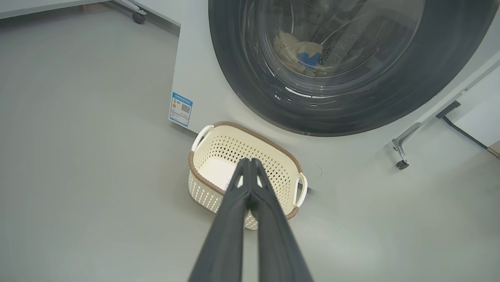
[request] Can you tell me which is farther away, the basket at (x=231, y=143) or the white washing machine at (x=389, y=57)?
[reply] the basket
[request] Teleop here, how wide is the sticker at (x=181, y=105) so I can set the jaws?
[reply] about 2.6 inches
[request] If you stretched a string from the white washing machine at (x=389, y=57) straight to the basket at (x=231, y=143), how long would it be?
[reply] about 17.5 inches
[request] I'd like the distance from the camera to the sticker at (x=181, y=105).
[reply] about 23.0 inches
